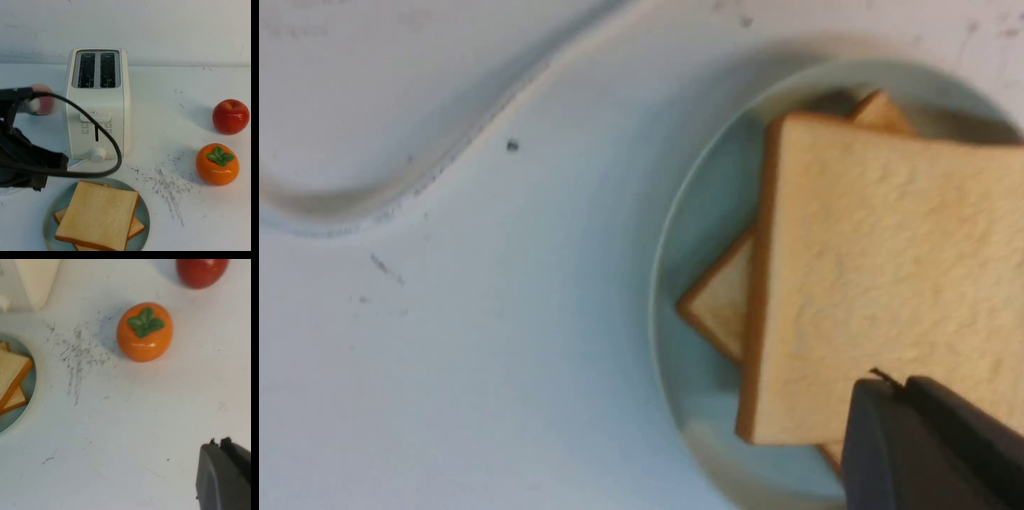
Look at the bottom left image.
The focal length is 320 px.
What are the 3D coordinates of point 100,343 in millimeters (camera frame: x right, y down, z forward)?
(-41, -67, 517)

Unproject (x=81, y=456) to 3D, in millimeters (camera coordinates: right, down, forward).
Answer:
(-62, 102, 439)

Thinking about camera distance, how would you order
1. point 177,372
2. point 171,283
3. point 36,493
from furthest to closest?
1. point 171,283
2. point 177,372
3. point 36,493

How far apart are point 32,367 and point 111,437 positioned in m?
0.17

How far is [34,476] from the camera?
0.43 m

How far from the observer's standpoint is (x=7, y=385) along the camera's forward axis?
442 millimetres

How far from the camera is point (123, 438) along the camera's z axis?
0.45 metres

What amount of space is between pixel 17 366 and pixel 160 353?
21.1 centimetres

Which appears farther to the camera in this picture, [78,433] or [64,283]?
[64,283]

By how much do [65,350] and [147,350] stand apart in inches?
5.73

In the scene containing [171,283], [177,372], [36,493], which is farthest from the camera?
[171,283]

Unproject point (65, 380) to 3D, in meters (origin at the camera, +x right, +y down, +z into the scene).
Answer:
(-0.095, -0.006, 0.493)

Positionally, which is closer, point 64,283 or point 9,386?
point 9,386

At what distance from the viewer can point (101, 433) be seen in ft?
1.48

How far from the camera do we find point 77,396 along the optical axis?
48.0 centimetres

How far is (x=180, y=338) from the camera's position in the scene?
510 millimetres

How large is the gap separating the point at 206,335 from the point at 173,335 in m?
0.05

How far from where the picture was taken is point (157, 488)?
1.359ft

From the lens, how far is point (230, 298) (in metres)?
0.54

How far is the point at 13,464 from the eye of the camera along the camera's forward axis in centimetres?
43.9

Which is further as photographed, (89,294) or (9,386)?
(89,294)

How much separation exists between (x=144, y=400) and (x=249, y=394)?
0.14 m

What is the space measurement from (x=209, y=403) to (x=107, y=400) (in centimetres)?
14.6
